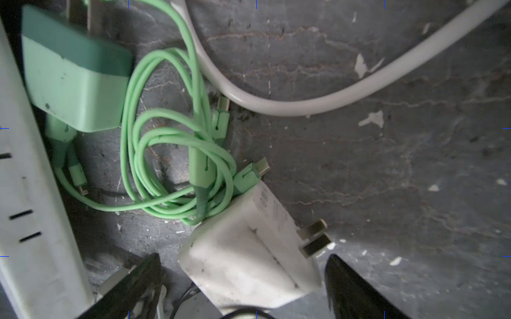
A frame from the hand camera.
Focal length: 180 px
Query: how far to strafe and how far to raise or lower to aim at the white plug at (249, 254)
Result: right by 0.3 cm; up by 1.2 cm
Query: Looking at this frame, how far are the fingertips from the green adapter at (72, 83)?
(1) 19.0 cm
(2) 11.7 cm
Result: 2
